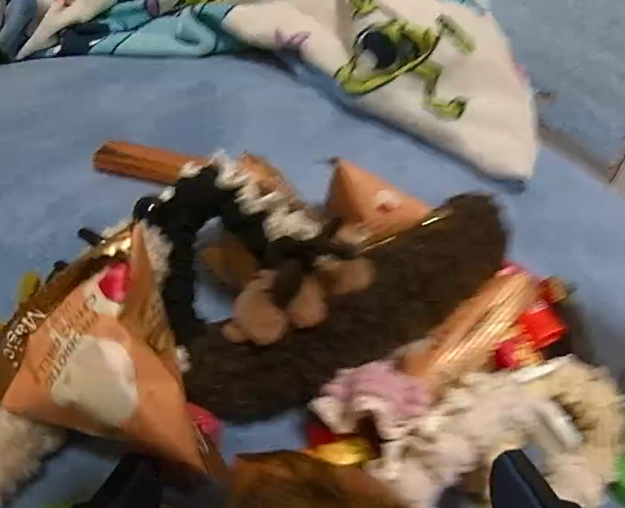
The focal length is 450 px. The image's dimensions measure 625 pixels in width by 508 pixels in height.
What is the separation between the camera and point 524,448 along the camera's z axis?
0.111 meters

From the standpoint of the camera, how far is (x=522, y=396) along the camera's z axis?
11.8cm

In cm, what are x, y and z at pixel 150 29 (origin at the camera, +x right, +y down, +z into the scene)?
(-16.9, -24.4, 41.6)

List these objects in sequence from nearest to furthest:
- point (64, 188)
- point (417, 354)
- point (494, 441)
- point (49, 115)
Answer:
point (494, 441) < point (417, 354) < point (64, 188) < point (49, 115)

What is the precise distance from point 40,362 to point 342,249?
0.279 ft

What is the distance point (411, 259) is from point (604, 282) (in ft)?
0.654

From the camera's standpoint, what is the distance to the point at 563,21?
0.516m

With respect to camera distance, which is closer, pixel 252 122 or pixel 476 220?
pixel 476 220

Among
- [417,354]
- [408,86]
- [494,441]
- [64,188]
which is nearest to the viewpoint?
[494,441]

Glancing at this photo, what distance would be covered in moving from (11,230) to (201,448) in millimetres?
154

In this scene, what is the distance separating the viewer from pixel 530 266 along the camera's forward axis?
23.8 centimetres

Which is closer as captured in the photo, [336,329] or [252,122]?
[336,329]

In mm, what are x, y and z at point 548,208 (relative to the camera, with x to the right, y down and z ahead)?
(177, -40, 308)

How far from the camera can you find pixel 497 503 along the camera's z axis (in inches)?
3.52

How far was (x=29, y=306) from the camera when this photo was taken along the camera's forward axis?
0.096 meters

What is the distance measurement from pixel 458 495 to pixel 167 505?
8.3cm

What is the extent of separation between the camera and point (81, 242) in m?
0.181

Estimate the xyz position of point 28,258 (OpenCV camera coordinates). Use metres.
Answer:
(-0.121, -0.003, 0.167)

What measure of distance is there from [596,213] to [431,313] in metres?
0.296

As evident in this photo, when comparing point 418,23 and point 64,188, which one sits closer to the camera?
point 64,188

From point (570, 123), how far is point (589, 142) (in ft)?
0.128

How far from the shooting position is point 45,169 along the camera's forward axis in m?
0.220

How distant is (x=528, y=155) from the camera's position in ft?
1.059
